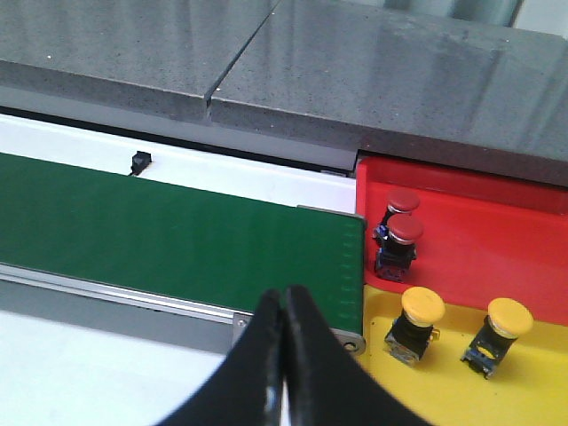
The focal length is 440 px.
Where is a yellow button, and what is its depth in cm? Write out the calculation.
Position in the image: (422, 305)
Endpoints: (413, 286), (432, 323)
Size in pixels = √((432 - 413)² + (323 - 286)²) = 42 px
Real size ≈ 3.6 cm
Distance = focal length · real size / size in pixels = 440 · 3.6 / 42 = 37.7 cm
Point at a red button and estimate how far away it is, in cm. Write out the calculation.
Position in the image: (405, 226)
Endpoints: (389, 219), (421, 235)
Size in pixels = √((421 - 389)² + (235 - 219)²) = 36 px
Real size ≈ 3.6 cm
Distance = focal length · real size / size in pixels = 440 · 3.6 / 36 = 44.0 cm
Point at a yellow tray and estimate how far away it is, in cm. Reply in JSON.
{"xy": [442, 390], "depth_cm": 40.4}
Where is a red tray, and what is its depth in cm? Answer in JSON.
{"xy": [493, 241], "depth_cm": 57.1}
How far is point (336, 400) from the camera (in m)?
0.066
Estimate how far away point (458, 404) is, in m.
0.395
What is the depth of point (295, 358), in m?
0.084
